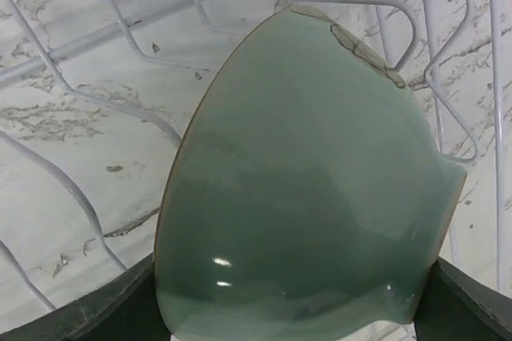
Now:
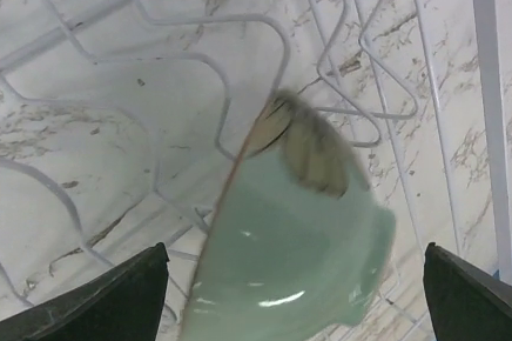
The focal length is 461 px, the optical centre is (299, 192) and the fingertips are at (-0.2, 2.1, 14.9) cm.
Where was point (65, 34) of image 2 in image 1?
[122, 30]
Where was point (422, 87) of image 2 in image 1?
[493, 115]
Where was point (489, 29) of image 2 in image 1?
out of view
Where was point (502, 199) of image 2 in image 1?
out of view
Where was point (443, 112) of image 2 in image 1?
[509, 144]
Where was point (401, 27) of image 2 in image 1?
[480, 49]
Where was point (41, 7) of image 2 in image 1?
out of view
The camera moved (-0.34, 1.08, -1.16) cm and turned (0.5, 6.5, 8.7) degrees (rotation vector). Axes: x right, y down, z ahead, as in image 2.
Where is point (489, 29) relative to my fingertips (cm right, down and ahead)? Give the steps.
In image 1: out of view, so can't triangulate
Estimated depth ≈ 17.9 cm
Right of the camera = (x - centre x) × depth / focal length = (489 - 299) × 17.9 / 461 = 7.4 cm
Down from the camera = (y - centre y) × depth / focal length = (29 - 192) × 17.9 / 461 = -6.3 cm
From the fingertips = (right, down, depth) - fingertips = (7.4, -6.3, 17.9) - (-0.2, 2.1, 14.9) = (7.6, -8.4, 3.0) cm
Between the fingers? no
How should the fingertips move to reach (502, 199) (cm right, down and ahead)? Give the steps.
In image 1: out of view, so can't triangulate
Estimated depth ≈ 24.5 cm
Right of the camera = (x - centre x) × depth / focal length = (502 - 299) × 24.5 / 461 = 10.8 cm
Down from the camera = (y - centre y) × depth / focal length = (199 - 192) × 24.5 / 461 = 0.4 cm
From the fingertips = (right, down, depth) - fingertips = (10.8, 0.4, 24.5) - (-0.2, 2.1, 14.9) = (11.0, -1.7, 9.6) cm
Between the fingers? no
